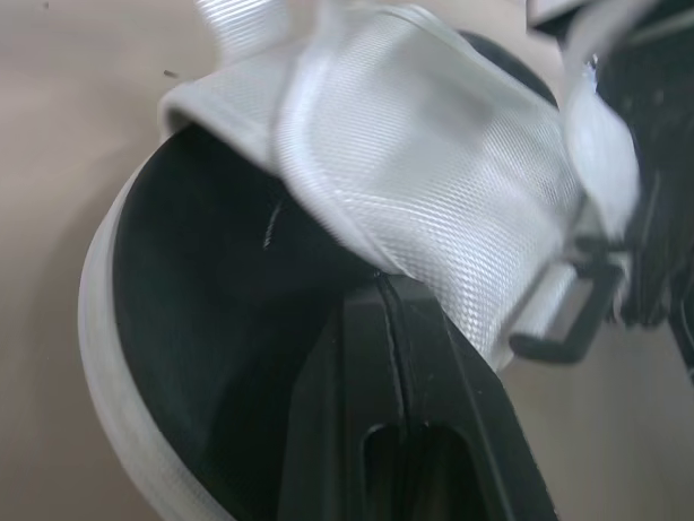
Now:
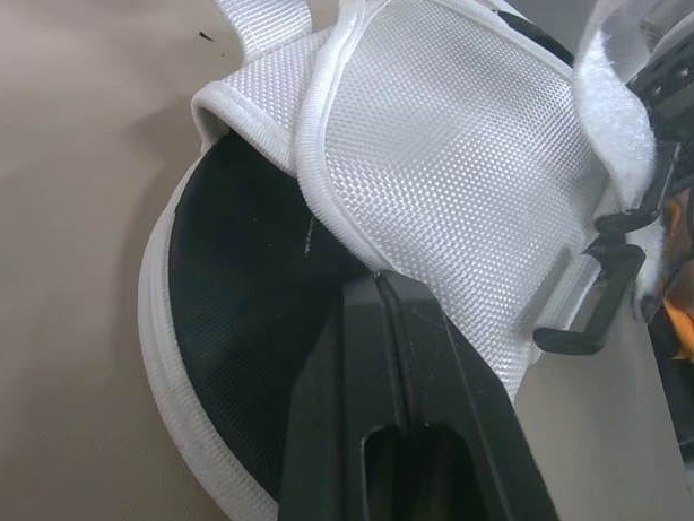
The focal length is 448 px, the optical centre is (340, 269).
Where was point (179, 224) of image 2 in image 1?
moved
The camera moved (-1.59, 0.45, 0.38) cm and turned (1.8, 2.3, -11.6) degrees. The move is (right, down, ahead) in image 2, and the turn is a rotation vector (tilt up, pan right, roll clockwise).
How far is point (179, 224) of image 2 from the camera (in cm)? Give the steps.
In image 1: it moved, so can't triangulate
Depth by eye ≈ 10.3 cm
